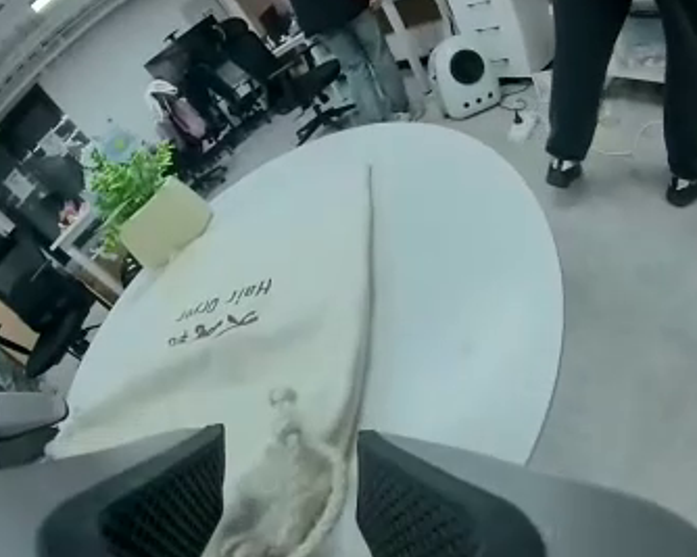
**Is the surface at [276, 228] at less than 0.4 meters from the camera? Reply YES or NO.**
YES

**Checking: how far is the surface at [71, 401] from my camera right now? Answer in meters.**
0.260 meters

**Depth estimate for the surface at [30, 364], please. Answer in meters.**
1.175 meters

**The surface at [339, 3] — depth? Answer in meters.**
1.347 meters

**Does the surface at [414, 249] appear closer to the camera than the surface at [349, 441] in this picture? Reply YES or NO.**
NO

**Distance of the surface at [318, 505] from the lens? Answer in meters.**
0.102 meters

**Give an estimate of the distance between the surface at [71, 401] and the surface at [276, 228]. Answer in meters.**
0.307 meters

